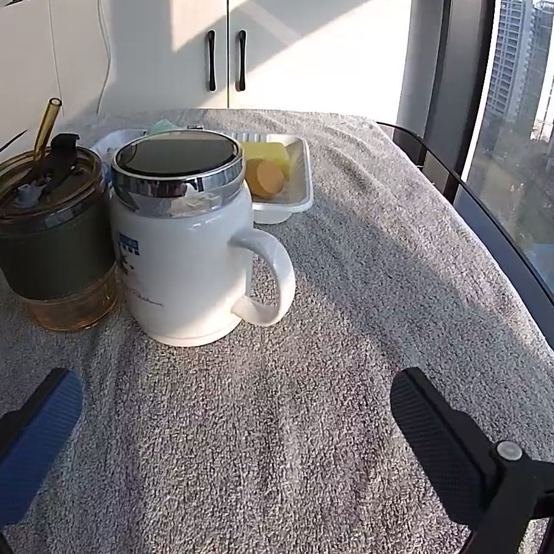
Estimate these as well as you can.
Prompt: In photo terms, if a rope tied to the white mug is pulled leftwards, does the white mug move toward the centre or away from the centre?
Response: away from the centre

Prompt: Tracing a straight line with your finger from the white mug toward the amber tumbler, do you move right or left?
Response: left

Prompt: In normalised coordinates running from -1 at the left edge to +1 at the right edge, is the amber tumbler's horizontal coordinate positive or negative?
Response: negative

